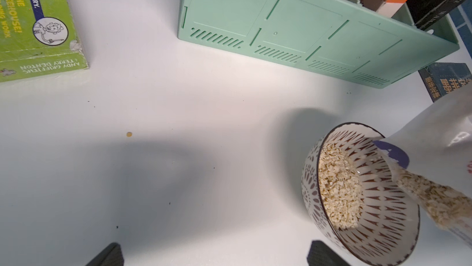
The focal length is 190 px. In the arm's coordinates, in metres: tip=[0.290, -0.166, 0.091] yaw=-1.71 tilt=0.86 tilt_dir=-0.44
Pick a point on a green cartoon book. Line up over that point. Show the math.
Green cartoon book: at (10, 35)
Where the gripper would land: (185, 229)
Offset right in the picture ≈ -0.139 m
Offset up in the picture ≈ 0.128 m
Picture right, in the arm's axes = (cos(yaw), sin(yaw)) = (cos(-1.71), sin(-1.71)) = (-0.139, -0.990)
Picture up, in the arm's axes = (-sin(yaw), cos(yaw)) = (0.990, -0.139)
Move = offset right * picture right + offset up * picture up = -0.139 * (-0.139, -0.990) + 0.128 * (0.990, -0.139) = (0.146, 0.120) m
Target = tip + move = (0.290, -0.166) + (0.146, 0.120) = (0.436, -0.046) m
Distance to move = sqrt(0.146^2 + 0.120^2) = 0.189 m
Lined up to begin with (within 0.02 m)? 0.189 >= 0.02, so no
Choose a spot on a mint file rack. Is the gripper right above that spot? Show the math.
Mint file rack: at (249, 11)
Where the gripper would land: (185, 229)
Offset right in the picture ≈ 0.042 m
Offset up in the picture ≈ 0.180 m
Picture right, in the arm's axes = (cos(yaw), sin(yaw)) = (cos(-1.71), sin(-1.71)) = (-0.139, -0.990)
Picture up, in the arm's axes = (-sin(yaw), cos(yaw)) = (0.990, -0.139)
Move = offset right * picture right + offset up * picture up = 0.042 * (-0.139, -0.990) + 0.180 * (0.990, -0.139) = (0.172, -0.067) m
Target = tip + move = (0.290, -0.166) + (0.172, -0.067) = (0.462, -0.233) m
Distance to move = sqrt(0.172^2 + (-0.067)^2) = 0.185 m
Lined up (within 0.02 m)? 0.185 >= 0.02, so no
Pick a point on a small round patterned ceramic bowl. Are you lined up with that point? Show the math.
Small round patterned ceramic bowl: at (381, 242)
Where the gripper would land: (185, 229)
Offset right in the picture ≈ 0.168 m
Offset up in the picture ≈ -0.012 m
Picture right, in the arm's axes = (cos(yaw), sin(yaw)) = (cos(-1.71), sin(-1.71)) = (-0.139, -0.990)
Picture up, in the arm's axes = (-sin(yaw), cos(yaw)) = (0.990, -0.139)
Move = offset right * picture right + offset up * picture up = 0.168 * (-0.139, -0.990) + (-0.012) * (0.990, -0.139) = (-0.035, -0.165) m
Target = tip + move = (0.290, -0.166) + (-0.035, -0.165) = (0.255, -0.331) m
Distance to move = sqrt((-0.035)^2 + (-0.165)^2) = 0.169 m
Lined up (within 0.02 m)? 0.169 >= 0.02, so no
